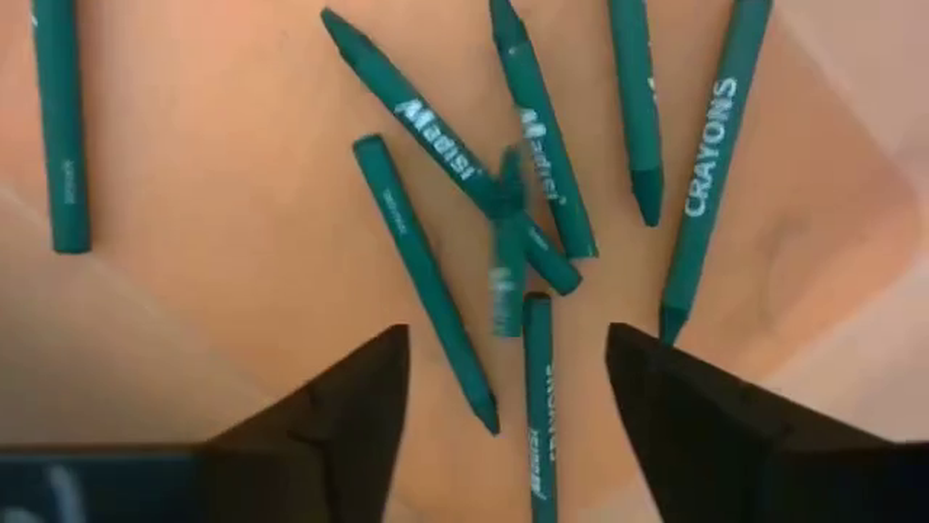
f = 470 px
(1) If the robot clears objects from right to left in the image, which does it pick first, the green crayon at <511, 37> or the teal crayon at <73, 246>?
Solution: the green crayon
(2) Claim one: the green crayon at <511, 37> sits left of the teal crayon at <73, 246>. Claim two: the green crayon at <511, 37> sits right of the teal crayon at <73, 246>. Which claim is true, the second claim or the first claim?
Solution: the second claim
